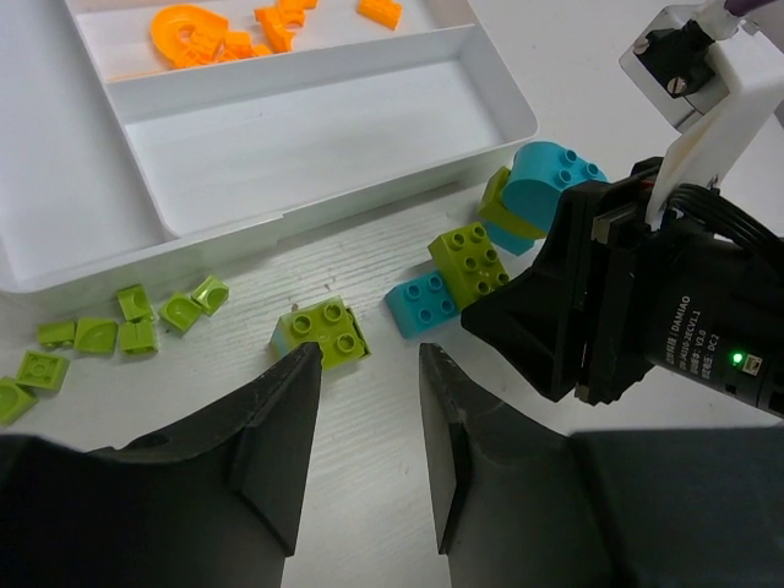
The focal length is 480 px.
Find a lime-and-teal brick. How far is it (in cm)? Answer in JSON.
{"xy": [420, 303], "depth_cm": 29.2}
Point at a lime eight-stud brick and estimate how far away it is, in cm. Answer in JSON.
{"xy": [467, 260], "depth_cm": 28.7}
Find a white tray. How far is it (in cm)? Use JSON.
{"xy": [164, 180], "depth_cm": 27.9}
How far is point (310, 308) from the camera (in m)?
0.229
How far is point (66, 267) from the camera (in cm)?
25.0
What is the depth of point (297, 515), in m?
0.114
